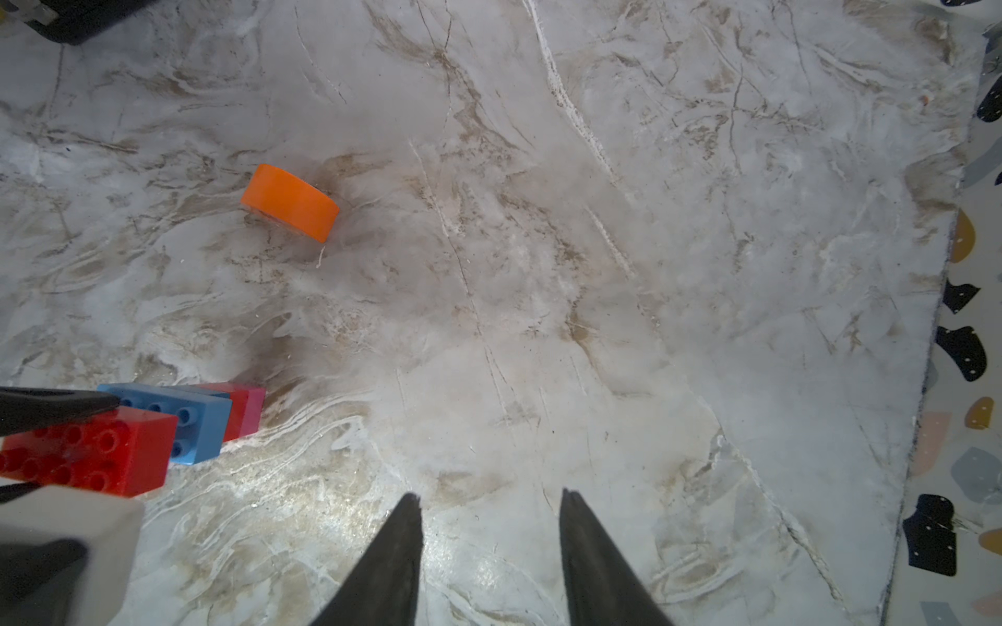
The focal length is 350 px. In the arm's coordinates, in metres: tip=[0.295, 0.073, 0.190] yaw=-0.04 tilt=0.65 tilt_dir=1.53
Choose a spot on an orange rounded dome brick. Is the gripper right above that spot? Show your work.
Orange rounded dome brick: pixel (287, 199)
Going straight down, the gripper lands at: (494, 426)
Error right in the picture ≈ -0.152 m
Error up in the picture ≈ 0.152 m
Picture right, in the arm's axes = (cos(yaw), sin(yaw)) = (cos(-0.04), sin(-0.04)) = (0.999, -0.040)
Picture up, in the arm's axes = (-sin(yaw), cos(yaw)) = (0.040, 0.999)
Move = error right × picture right + error up × picture up = -0.152 × (0.999, -0.040) + 0.152 × (0.040, 0.999) = (-0.146, 0.158) m
Goal = tip + move = (0.295, 0.073) + (-0.146, 0.158) = (0.149, 0.231) m
Length of the move = √((-0.146)² + 0.158²) = 0.215 m
Lined up (within 0.02 m)? 0.215 ≥ 0.02, so no
